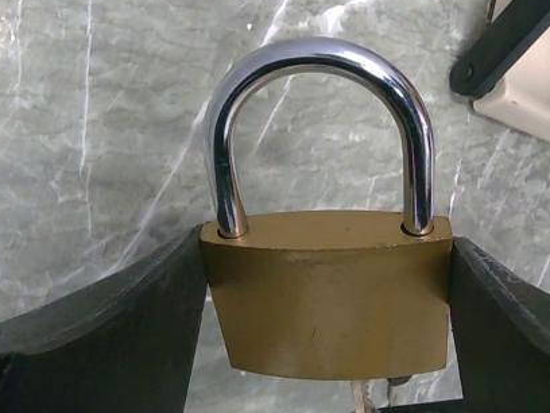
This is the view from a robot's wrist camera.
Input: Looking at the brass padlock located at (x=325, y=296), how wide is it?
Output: Looks like 5.5cm.
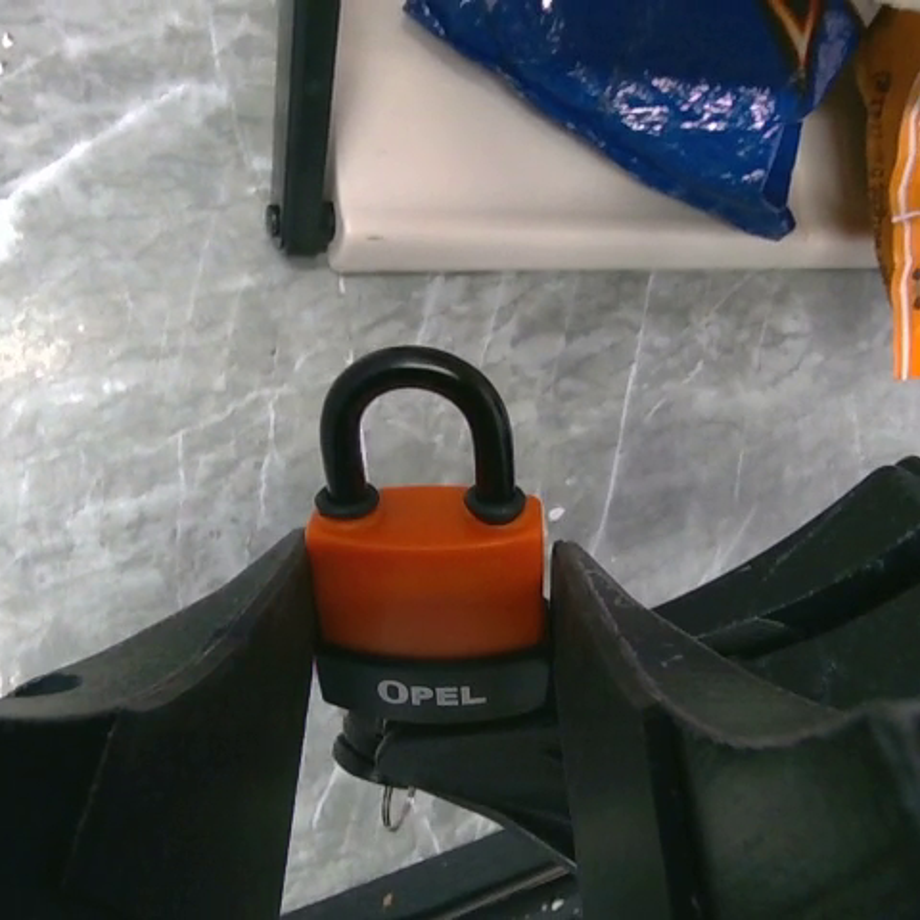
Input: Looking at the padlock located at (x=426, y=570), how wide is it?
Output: Looks like 4.1cm.
